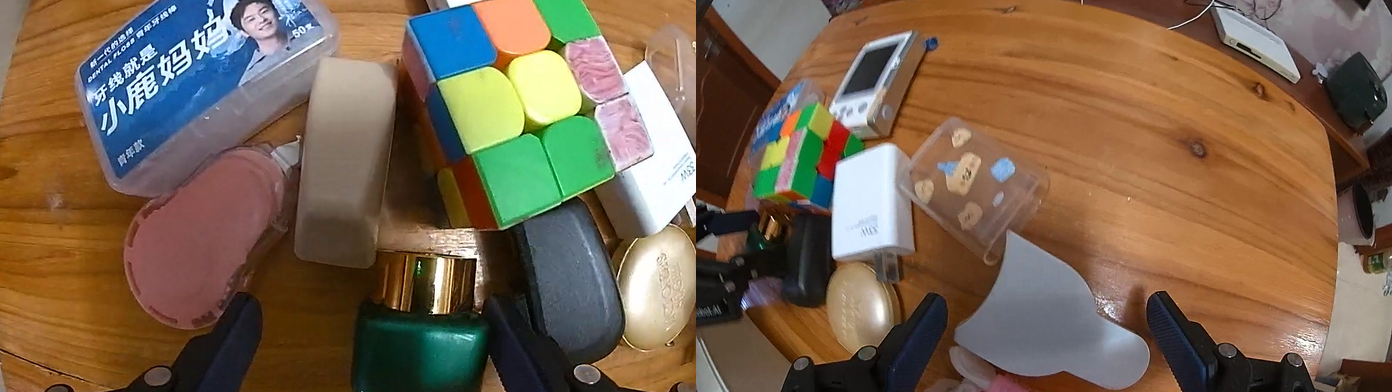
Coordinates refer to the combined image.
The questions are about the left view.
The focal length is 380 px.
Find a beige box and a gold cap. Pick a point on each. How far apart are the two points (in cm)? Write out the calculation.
Beige box: at (345, 162), depth: about 9.2 cm
Gold cap: at (427, 284), depth: about 10.1 cm
Gap across the image: about 3.8 cm
Depth gap = 10.1 - 9.2 = 0.9 cm
Total distance = sqrt(gap across the image^2 + depth gap^2) = sqrt(3.8^2 + 0.9^2) = 3.9 cm
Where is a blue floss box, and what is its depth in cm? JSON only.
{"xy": [199, 63], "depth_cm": 10.2}
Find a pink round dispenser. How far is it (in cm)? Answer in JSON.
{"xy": [205, 250], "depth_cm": 11.6}
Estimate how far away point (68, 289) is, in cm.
12.7
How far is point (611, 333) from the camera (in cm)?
10.8
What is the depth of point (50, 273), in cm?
12.7
